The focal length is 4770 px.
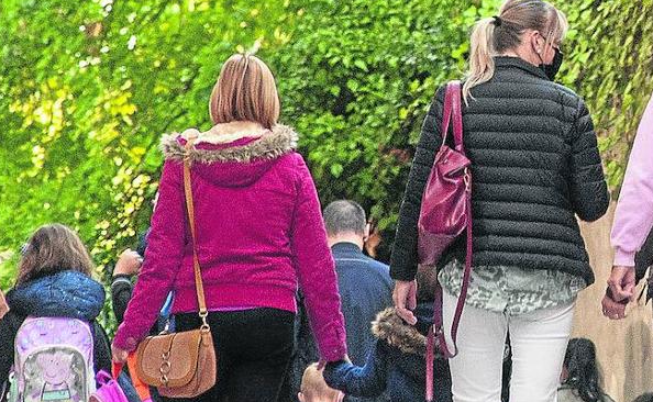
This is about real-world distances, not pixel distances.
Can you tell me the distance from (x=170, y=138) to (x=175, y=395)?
1.10m

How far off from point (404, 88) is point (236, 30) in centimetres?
252

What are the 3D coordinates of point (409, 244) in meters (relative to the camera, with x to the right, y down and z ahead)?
(0.29, 0.15, 16.75)

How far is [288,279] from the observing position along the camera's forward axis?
1710cm

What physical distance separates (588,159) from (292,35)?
28.8m

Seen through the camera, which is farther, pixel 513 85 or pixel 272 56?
pixel 272 56

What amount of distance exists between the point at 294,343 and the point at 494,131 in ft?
4.33

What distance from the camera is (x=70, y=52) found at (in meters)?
46.3

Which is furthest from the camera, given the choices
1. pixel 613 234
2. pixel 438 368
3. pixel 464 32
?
pixel 464 32

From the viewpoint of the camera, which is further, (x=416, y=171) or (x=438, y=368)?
(x=438, y=368)

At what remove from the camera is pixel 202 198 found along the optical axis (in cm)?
1717

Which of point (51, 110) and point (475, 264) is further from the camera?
point (51, 110)

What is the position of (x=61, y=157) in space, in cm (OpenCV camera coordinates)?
(-270, -44, 4863)

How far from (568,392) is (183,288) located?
18.6 ft

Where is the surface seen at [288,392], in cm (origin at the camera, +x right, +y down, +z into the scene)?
(-16, 81, 2016)

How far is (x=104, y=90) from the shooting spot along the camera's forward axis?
153 feet

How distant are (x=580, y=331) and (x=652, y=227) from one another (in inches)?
908

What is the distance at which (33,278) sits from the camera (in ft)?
68.6

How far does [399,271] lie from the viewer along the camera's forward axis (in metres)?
17.0

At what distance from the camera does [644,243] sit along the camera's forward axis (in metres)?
17.1

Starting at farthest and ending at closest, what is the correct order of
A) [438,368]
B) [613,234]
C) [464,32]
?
1. [464,32]
2. [438,368]
3. [613,234]

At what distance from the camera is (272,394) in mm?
17079

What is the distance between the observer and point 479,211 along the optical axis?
1646 centimetres
